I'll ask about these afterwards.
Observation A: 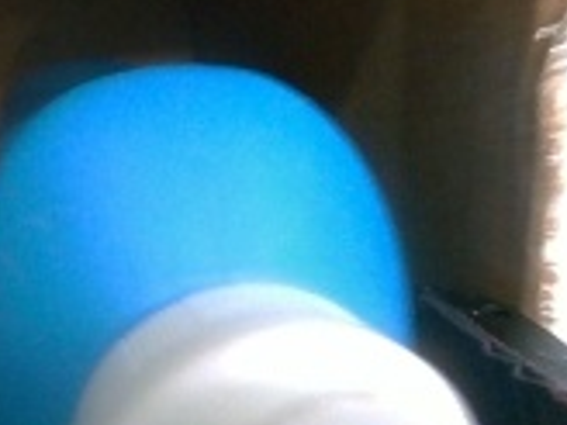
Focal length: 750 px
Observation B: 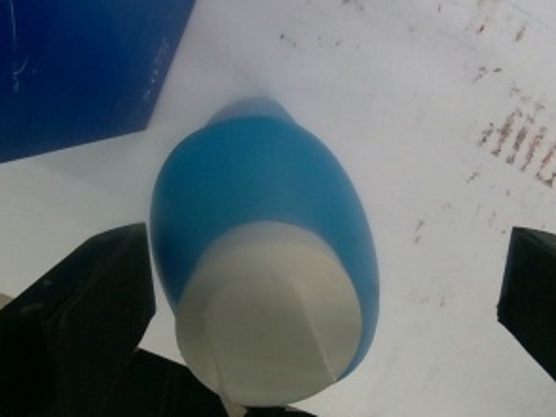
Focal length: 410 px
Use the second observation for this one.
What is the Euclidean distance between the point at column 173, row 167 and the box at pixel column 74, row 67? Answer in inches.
2.2 inches
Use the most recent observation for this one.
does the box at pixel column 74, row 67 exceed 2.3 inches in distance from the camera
yes
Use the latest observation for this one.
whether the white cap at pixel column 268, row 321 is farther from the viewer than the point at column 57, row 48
no
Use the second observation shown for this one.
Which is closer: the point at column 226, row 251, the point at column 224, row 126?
the point at column 226, row 251
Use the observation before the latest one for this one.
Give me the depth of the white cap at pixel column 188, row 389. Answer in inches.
2.4 inches
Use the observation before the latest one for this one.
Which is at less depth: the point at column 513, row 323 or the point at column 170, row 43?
the point at column 513, row 323
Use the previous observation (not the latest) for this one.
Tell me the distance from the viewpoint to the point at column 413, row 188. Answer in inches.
5.0 inches
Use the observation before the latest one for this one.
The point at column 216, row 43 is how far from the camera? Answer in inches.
9.2 inches
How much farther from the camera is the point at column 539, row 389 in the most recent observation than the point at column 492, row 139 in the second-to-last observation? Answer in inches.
7.9 inches
